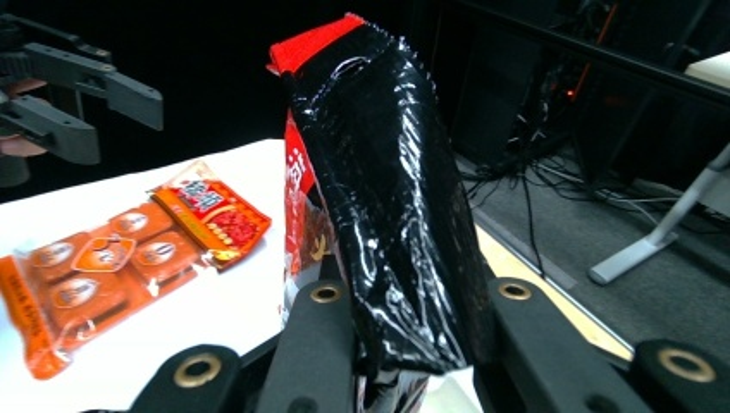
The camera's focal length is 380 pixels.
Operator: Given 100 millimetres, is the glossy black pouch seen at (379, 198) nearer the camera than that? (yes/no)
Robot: Yes.
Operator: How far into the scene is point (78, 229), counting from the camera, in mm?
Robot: About 454 millimetres.
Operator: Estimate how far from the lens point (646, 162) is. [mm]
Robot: About 1770 millimetres.
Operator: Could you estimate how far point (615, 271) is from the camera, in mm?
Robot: About 1342 millimetres.
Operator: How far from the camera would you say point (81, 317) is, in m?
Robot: About 0.354 metres.
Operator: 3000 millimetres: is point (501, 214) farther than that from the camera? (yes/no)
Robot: No.
